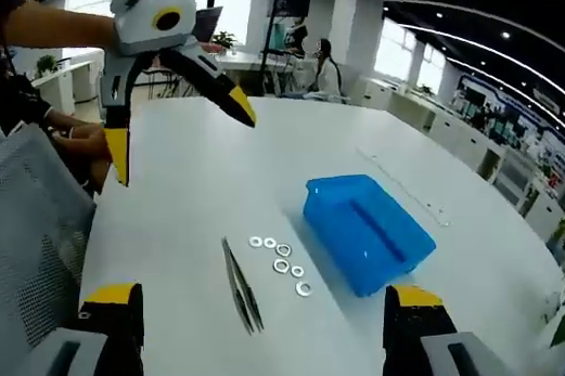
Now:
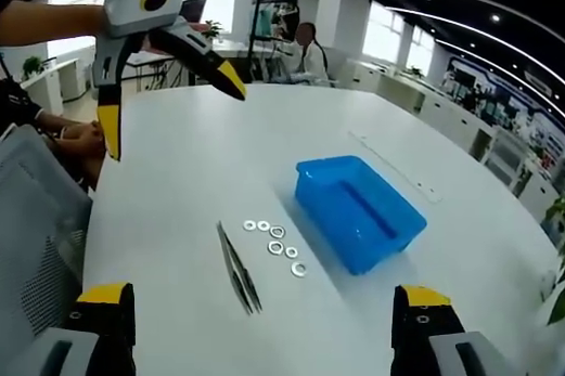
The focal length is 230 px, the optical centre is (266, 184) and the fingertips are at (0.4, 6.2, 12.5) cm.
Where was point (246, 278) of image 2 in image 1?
[250, 297]
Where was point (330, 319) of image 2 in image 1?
[332, 340]
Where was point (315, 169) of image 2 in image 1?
[324, 187]
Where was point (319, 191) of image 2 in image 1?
[328, 209]
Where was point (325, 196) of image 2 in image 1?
[334, 215]
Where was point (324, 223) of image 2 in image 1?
[332, 243]
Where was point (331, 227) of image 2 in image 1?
[338, 246]
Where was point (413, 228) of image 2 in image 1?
[422, 250]
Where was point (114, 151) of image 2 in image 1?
[122, 176]
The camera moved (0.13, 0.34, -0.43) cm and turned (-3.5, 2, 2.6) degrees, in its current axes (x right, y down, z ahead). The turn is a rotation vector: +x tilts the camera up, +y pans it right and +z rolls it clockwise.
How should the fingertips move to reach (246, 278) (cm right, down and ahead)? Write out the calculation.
Match in image 1: (250, 297)
Lens distortion: small
Without the rotation = (250, 297) rotated by (3.5, -2, -2.6) degrees = (247, 281)
Parallax in y = 281 − 278 = 3 px, too small to triangulate
Estimated depth ≈ 22.4 cm
Right of the camera ≈ -2.0 cm
Down from the camera ≈ 9.8 cm
Offset = (right, down, depth) − fingertips = (-2.0, 9.8, 22.4) − (0.4, 6.2, 12.5) = (-2.4, 3.6, 9.9) cm
If I closed now, would that point be between the fingertips? no
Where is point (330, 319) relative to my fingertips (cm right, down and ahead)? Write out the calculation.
Match in image 1: (332, 340)
Lens distortion: too large to triangulate
Estimated depth ≈ 19.4 cm
Right of the camera ≈ 6.3 cm
Down from the camera ≈ 13.4 cm
Offset = (right, down, depth) − fingertips = (6.3, 13.4, 19.4) − (0.4, 6.2, 12.5) = (5.9, 7.2, 6.9) cm
If I closed now, would that point be between the fingertips? no
